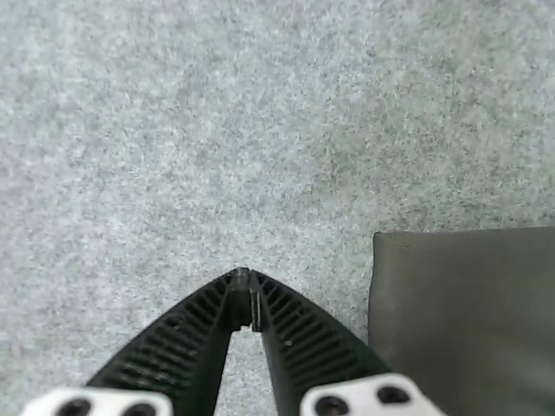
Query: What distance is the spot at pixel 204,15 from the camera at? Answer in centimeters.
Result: 17.4 cm
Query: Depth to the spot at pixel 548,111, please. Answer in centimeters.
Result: 18.1 cm
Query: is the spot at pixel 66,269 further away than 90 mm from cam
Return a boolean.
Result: True
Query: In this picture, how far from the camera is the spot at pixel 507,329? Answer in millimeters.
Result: 191 mm
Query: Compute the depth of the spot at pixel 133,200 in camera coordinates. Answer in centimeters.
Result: 18.3 cm
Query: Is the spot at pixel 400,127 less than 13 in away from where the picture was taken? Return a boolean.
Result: True
